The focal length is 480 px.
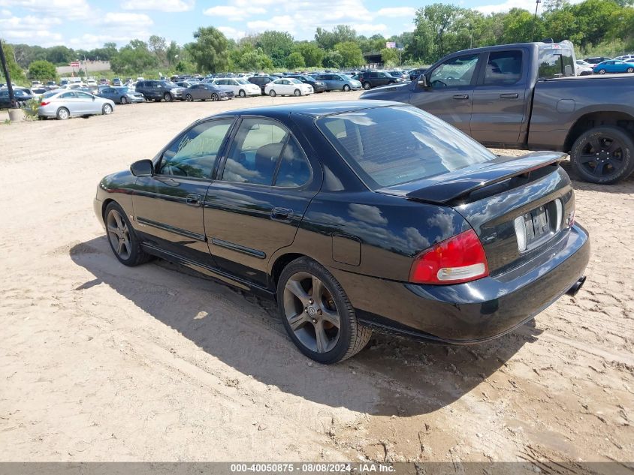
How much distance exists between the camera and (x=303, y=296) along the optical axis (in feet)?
10.8

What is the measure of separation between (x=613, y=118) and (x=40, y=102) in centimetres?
2531

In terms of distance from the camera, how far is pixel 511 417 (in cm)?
274

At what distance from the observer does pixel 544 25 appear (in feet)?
249

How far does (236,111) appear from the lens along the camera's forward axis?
405 cm

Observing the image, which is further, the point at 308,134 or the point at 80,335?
the point at 80,335

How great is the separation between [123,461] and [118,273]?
2.94m

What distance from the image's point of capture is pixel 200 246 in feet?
13.6

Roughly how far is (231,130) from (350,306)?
1838mm

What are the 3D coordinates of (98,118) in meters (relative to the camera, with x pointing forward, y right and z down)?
(24.48, -11.05, -6.05)

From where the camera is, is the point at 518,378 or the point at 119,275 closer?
the point at 518,378

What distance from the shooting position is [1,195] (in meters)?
8.96

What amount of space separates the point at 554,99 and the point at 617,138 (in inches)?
40.6

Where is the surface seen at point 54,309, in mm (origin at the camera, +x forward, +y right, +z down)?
(4420, -2402, 660)

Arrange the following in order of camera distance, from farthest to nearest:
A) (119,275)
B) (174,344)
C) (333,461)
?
(119,275)
(174,344)
(333,461)

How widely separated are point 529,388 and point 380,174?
1.62 meters

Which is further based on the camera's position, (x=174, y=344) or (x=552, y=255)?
(x=174, y=344)

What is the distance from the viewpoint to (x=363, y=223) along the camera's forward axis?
281 cm

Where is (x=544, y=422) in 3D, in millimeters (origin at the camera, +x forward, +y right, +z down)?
(2692, 1269, 1029)

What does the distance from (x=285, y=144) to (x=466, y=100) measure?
231 inches

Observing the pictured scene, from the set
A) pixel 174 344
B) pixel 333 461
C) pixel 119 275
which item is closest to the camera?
pixel 333 461

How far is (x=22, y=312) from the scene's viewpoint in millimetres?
4385

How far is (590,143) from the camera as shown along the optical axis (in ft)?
23.7
